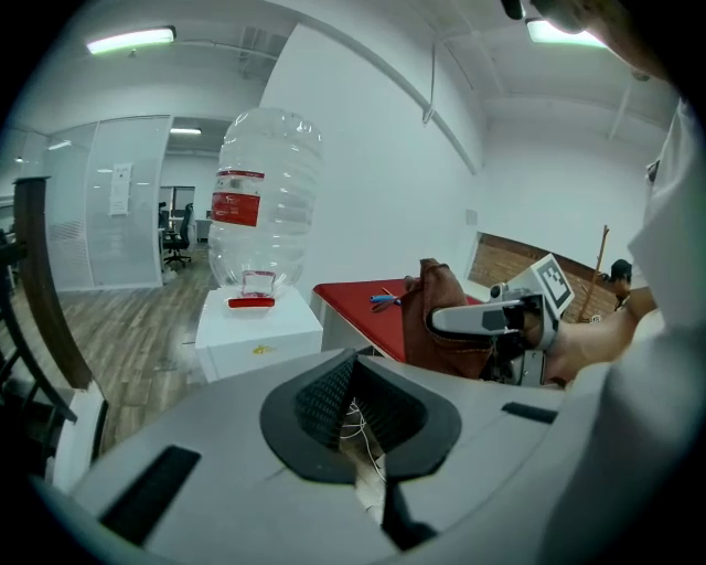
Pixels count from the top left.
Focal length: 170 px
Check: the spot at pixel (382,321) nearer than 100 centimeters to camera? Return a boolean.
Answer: True
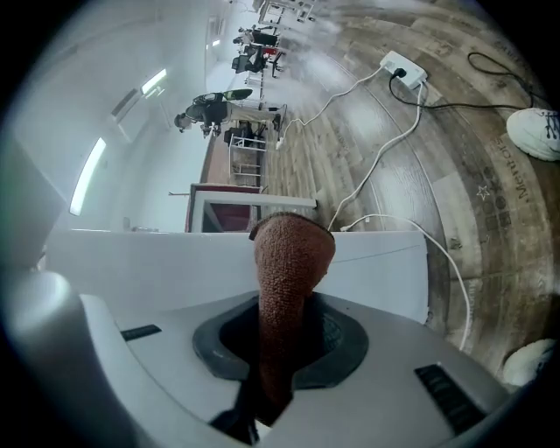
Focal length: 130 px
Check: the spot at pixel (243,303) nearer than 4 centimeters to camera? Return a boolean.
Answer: False
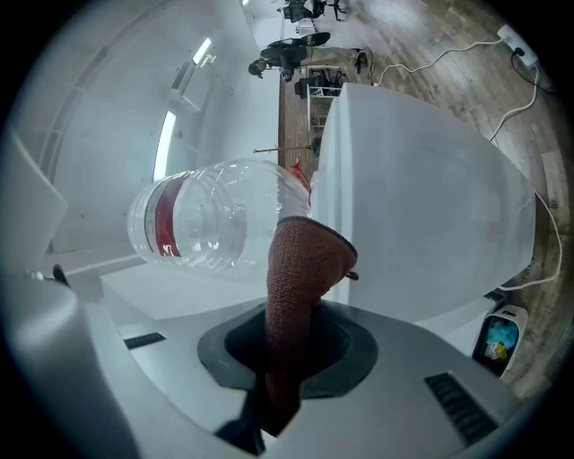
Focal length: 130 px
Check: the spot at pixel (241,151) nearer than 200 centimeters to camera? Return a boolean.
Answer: False
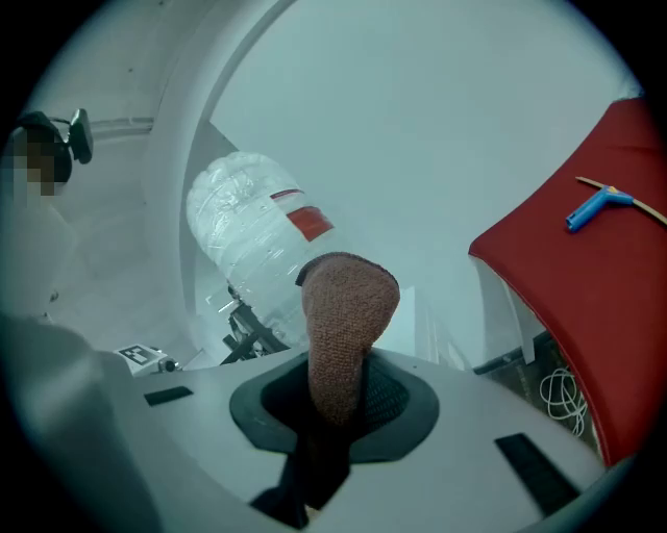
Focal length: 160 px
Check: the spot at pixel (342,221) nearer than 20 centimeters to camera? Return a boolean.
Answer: False
